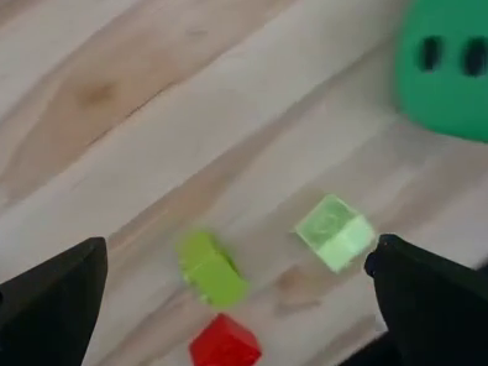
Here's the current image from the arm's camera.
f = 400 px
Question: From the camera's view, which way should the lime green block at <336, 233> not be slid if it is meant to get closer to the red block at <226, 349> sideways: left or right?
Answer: right

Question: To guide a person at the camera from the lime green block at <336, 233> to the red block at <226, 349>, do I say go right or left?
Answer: left

